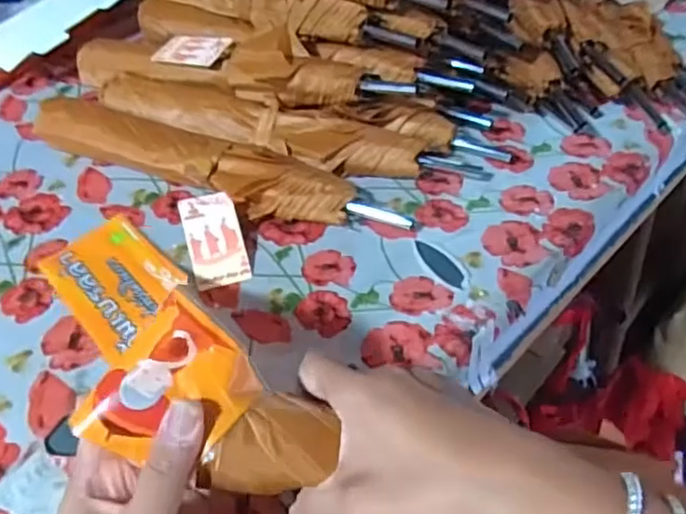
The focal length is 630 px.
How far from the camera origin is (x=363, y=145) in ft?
1.715

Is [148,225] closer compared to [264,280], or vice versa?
[264,280]

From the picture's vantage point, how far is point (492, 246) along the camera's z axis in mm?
474

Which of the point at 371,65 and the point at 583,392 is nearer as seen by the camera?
the point at 371,65

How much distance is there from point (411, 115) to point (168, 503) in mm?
383

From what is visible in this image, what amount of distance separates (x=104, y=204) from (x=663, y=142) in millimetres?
489

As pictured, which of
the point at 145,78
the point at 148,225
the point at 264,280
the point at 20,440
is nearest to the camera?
the point at 20,440

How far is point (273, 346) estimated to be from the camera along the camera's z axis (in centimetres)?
42.3

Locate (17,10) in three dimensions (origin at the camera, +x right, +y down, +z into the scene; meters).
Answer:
(-0.352, -0.267, 0.691)

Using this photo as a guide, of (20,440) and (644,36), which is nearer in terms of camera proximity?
(20,440)

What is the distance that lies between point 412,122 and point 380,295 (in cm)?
17.5

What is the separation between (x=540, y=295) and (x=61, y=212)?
0.397 m

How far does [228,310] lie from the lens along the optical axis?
44.6 centimetres

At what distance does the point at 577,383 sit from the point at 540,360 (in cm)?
16.4

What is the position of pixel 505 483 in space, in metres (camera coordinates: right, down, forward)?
(0.066, 0.093, 0.255)

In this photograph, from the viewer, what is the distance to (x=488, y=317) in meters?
0.430

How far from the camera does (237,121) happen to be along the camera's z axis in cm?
55.1

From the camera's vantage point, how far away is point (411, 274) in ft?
1.515

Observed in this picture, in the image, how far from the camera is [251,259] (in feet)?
1.575

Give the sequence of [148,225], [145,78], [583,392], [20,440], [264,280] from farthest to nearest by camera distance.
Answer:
1. [583,392]
2. [145,78]
3. [148,225]
4. [264,280]
5. [20,440]

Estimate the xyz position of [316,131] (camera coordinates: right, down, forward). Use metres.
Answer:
(-0.022, -0.106, 0.531)

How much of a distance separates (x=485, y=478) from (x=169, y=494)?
13.1 cm

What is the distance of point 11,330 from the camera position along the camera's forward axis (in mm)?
448
